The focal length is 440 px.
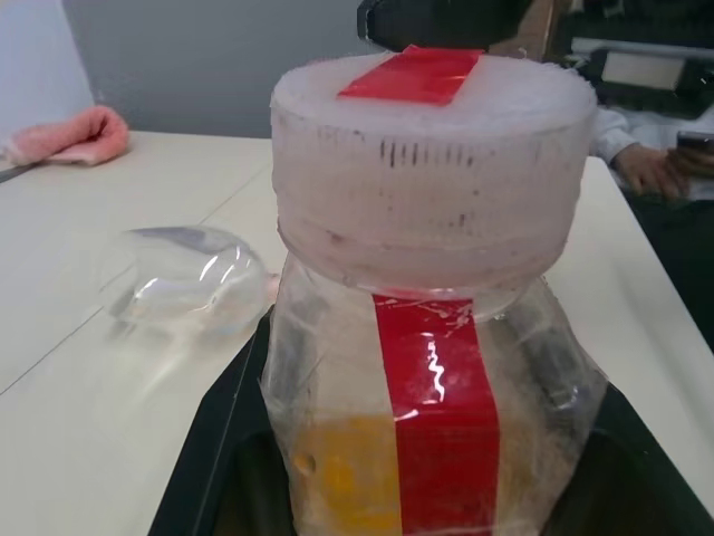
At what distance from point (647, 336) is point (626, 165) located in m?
0.779

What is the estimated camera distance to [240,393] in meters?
0.065

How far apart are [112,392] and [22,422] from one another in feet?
0.144

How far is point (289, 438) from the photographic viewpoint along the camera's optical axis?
0.199 ft

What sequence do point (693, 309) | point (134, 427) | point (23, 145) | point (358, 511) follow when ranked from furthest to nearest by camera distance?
point (23, 145)
point (693, 309)
point (134, 427)
point (358, 511)

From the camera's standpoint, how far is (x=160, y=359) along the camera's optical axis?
0.894 feet

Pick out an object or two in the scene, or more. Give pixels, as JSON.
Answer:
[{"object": "wine glass", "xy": [184, 279]}]

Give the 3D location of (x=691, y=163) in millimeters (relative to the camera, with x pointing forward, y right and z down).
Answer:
(813, 623, -202)

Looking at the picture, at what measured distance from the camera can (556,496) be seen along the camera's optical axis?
62mm

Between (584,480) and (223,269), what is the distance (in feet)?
0.817

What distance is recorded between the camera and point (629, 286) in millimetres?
335

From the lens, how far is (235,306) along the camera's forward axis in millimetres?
280

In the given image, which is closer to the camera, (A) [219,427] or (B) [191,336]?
(A) [219,427]

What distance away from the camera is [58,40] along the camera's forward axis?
2.381ft

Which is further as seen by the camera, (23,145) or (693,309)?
(23,145)

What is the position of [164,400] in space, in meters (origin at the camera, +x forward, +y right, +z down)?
(0.246, -0.107, 0.072)

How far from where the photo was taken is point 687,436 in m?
0.226

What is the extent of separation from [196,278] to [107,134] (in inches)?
19.03
